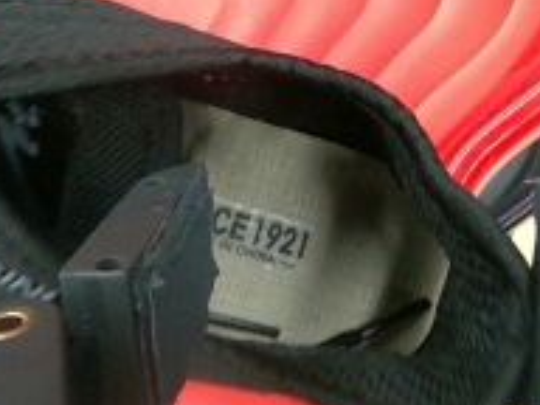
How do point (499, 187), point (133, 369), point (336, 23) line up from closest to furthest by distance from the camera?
point (133, 369) < point (336, 23) < point (499, 187)

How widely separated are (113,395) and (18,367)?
0.018 metres

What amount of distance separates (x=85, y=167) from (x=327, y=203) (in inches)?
2.60

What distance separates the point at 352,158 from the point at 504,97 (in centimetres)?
8.0

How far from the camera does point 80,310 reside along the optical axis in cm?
7.8

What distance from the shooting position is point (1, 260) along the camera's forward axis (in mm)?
161

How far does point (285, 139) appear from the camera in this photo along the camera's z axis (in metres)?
0.172

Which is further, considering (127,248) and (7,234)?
(7,234)

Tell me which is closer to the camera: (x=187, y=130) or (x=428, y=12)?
(x=187, y=130)

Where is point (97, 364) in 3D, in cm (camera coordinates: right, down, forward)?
(-2.2, 2.1, 8.1)

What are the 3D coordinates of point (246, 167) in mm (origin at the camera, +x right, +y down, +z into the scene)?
(-6, -10, 175)

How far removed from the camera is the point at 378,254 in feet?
0.575

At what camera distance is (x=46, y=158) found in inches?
6.52

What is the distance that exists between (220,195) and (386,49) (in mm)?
86

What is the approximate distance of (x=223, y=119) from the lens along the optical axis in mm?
171

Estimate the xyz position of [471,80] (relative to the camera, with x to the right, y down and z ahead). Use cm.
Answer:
(7.4, -4.5, 21.9)

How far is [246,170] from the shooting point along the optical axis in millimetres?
175

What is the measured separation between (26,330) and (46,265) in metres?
0.090

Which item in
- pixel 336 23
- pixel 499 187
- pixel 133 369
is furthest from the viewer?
pixel 499 187

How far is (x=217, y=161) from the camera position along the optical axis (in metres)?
0.175

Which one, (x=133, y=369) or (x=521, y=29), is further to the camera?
(x=521, y=29)

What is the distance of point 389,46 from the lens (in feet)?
0.709

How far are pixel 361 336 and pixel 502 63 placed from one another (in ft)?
0.381
